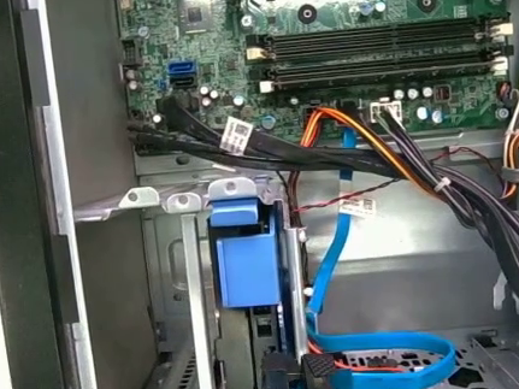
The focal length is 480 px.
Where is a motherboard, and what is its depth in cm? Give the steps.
Location: (269, 10)
Edges: (118, 18), (507, 18)
Size in the image = 507 − 118 = 389 px
Actual size ≈ 24.4 cm
Depth = focal length × actual size / size in the image = 480 × 24.4 / 389 = 30.1 cm
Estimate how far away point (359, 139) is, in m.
0.272
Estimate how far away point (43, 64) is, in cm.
16.0
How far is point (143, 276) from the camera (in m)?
0.323
